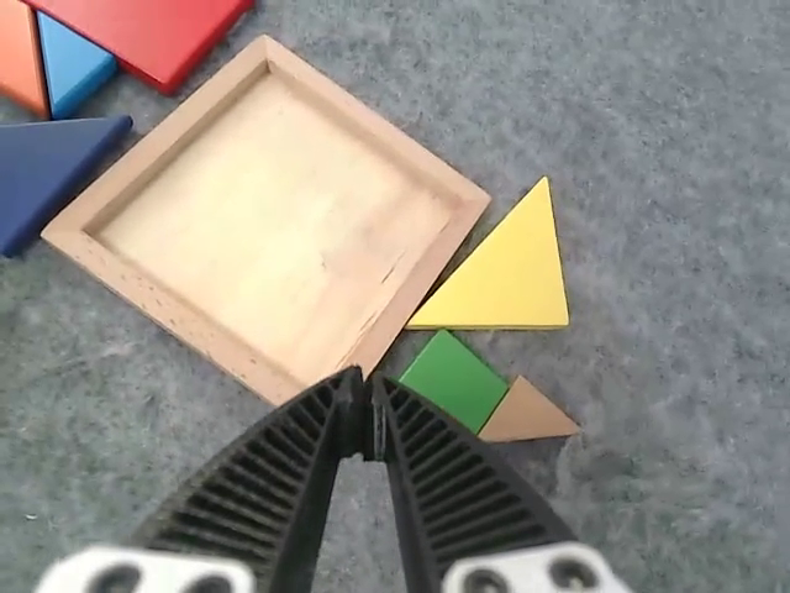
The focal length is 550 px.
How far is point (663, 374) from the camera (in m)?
0.24
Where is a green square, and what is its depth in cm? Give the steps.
Pixel: (446, 373)
Opposite edges: (420, 354), (495, 406)
Size in the image = √((495 - 420)² + (406 - 354)²) = 91 px
True size ≈ 3.5 cm
Depth = focal length · true size / size in the image = 550 · 3.5 / 91 = 21.2 cm
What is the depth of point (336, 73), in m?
0.25
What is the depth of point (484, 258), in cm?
23.1
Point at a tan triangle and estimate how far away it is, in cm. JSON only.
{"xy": [525, 414], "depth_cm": 21.3}
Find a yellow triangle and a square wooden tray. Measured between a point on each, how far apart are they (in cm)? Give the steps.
Yellow triangle: at (509, 287), depth ≈ 22.9 cm
Square wooden tray: at (275, 225), depth ≈ 21.8 cm
Offset across the image ≈ 9.7 cm
Depth offset = 22.9 - 21.8 = 1.1 cm
Total distance = √(offset across the image² + depth offset²) = √(9.7² + 1.1²) = 9.8 cm
